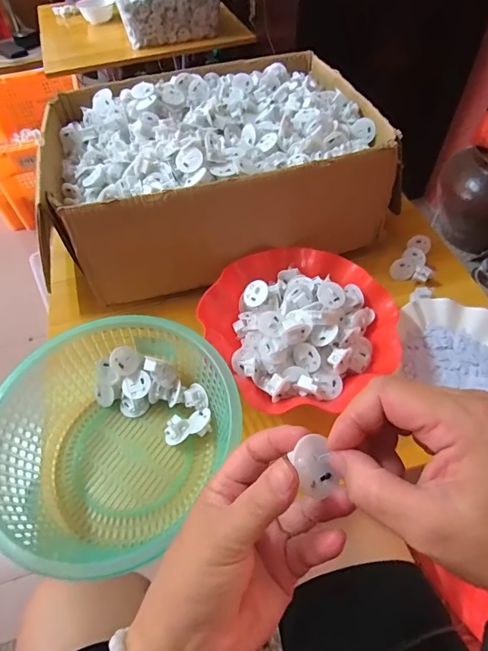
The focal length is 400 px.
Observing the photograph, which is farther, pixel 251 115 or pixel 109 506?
pixel 251 115

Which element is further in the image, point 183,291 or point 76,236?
point 183,291

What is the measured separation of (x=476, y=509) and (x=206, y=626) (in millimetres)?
139

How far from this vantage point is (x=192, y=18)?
1096mm

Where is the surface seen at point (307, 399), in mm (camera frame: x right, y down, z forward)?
(66, 77, 419)

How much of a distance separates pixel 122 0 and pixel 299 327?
1.103 m

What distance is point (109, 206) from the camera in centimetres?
44.1

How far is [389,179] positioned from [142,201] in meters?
0.313

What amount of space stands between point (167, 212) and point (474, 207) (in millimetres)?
967

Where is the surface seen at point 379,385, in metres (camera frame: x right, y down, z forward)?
(0.067, 0.029, 0.199)

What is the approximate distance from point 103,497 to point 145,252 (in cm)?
27.9

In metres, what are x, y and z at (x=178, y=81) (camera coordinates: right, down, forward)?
(-0.101, -0.377, 0.604)

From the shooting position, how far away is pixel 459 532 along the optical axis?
171 millimetres

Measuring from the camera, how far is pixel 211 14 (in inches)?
43.26

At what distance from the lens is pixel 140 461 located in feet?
1.424

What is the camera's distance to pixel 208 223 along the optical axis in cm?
49.1

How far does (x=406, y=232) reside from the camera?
66.6 cm

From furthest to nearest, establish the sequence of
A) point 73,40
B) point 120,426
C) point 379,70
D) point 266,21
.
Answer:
1. point 379,70
2. point 73,40
3. point 266,21
4. point 120,426

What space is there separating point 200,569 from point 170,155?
0.441 m

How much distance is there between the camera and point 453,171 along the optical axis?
3.527ft

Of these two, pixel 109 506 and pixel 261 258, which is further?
pixel 261 258

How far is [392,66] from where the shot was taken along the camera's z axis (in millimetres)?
1383

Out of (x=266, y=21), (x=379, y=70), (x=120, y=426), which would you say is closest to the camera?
(x=120, y=426)
